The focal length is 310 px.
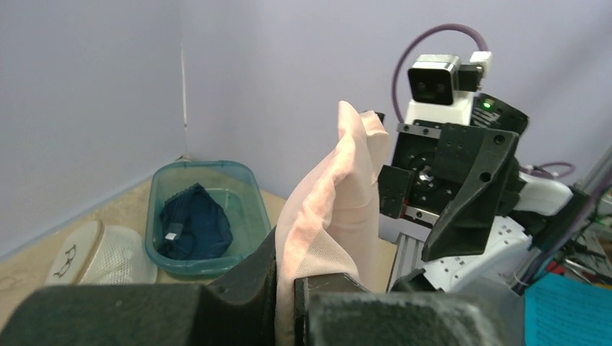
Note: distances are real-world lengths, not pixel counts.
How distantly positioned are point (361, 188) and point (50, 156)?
773mm

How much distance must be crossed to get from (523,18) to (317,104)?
0.447 meters

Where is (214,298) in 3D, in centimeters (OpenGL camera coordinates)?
(-1.3, -1.6, -4.0)

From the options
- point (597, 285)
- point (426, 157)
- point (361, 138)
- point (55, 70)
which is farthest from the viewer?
point (597, 285)

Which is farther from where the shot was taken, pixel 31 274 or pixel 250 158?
pixel 250 158

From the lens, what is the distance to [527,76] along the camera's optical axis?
0.587 meters

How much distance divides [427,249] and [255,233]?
0.557 m

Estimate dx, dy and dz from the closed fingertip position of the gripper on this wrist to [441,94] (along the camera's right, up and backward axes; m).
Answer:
(0.128, 0.100, -0.136)

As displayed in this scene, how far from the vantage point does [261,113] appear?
86.3 cm

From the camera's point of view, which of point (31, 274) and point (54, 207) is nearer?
point (31, 274)

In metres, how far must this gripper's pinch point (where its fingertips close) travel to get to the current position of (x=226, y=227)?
0.621

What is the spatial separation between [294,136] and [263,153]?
4.88 inches

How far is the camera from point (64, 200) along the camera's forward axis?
0.702m

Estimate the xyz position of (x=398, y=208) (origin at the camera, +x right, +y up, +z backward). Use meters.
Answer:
(0.086, -0.032, -0.301)

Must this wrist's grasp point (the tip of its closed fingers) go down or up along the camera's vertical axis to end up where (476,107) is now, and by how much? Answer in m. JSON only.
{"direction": "up", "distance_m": 0.096}

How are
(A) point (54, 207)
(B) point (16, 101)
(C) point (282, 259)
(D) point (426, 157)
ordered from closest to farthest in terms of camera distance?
(C) point (282, 259)
(D) point (426, 157)
(B) point (16, 101)
(A) point (54, 207)

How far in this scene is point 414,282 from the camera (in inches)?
20.91

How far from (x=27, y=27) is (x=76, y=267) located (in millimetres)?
430

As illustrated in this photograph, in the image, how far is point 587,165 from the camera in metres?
0.612

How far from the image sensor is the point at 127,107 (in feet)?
2.545

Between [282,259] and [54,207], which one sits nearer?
[282,259]

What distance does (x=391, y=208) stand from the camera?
305mm

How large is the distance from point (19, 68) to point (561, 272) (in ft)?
4.241

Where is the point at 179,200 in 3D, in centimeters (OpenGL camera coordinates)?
(-31.7, -6.0, -74.8)

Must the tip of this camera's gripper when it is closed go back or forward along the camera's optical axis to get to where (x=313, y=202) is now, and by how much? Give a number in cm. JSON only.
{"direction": "back", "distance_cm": 5.3}

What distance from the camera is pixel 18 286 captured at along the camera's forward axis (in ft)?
1.833

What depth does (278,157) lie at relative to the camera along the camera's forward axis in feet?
2.968
